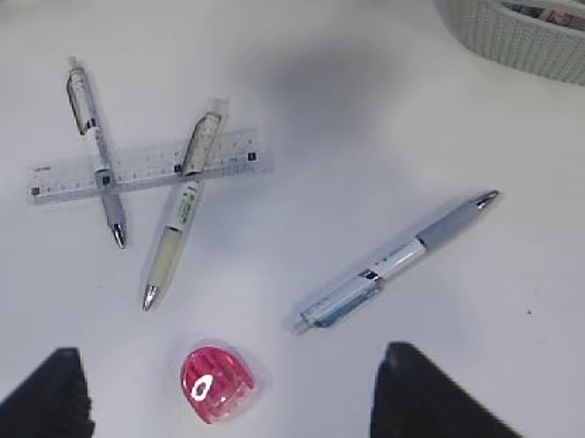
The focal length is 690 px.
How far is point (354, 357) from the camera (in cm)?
41.1
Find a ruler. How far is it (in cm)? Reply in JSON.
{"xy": [237, 154], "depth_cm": 45.5}
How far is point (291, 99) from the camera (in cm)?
46.5
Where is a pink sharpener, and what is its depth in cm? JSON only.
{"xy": [216, 379], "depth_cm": 40.5}
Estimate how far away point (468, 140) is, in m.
0.432
